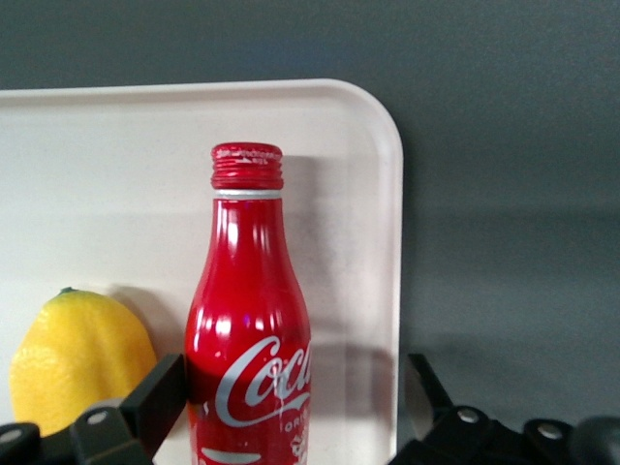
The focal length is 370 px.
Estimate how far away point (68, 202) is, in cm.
18.9
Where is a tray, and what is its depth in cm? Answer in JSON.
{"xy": [107, 171], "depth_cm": 18.6}
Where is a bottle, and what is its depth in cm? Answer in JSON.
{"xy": [248, 326], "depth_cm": 12.9}
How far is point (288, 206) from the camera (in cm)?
17.9
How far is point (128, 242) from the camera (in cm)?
18.8
